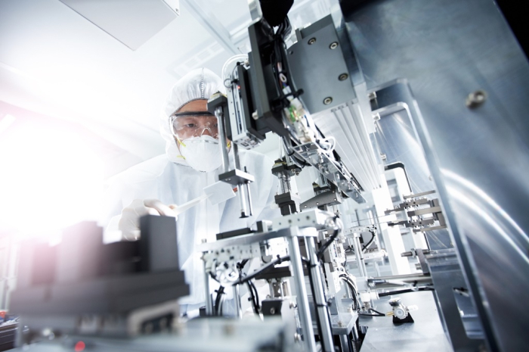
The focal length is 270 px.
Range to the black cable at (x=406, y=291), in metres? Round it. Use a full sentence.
The z-distance from the camera to the black cable at (x=406, y=291) is 0.58 metres.

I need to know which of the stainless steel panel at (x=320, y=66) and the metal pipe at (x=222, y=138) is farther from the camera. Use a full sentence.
In this photo, of the stainless steel panel at (x=320, y=66) and the metal pipe at (x=222, y=138), the more distant one is the metal pipe.

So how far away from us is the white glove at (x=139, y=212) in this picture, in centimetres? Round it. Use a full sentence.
The camera is separated from the white glove at (x=139, y=212) by 61 centimetres.

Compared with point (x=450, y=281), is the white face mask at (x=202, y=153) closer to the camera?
No

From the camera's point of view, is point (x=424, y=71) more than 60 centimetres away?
No

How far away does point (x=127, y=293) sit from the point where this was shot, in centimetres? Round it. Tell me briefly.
The depth of point (x=127, y=293) is 23 centimetres.

